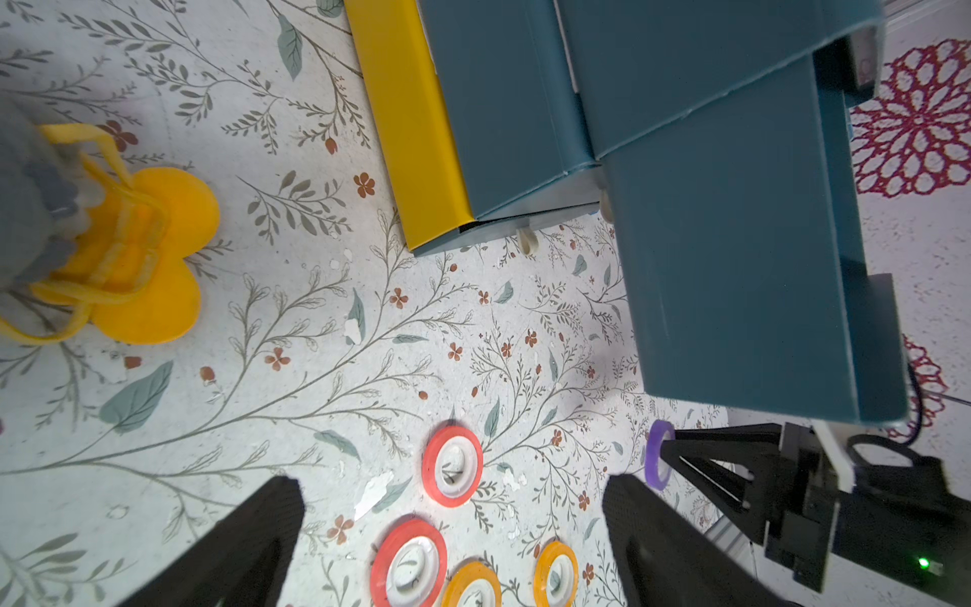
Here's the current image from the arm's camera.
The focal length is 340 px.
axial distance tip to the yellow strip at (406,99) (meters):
0.178
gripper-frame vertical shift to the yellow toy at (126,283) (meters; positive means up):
0.026
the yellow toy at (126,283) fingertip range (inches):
6.7
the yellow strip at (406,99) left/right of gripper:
left
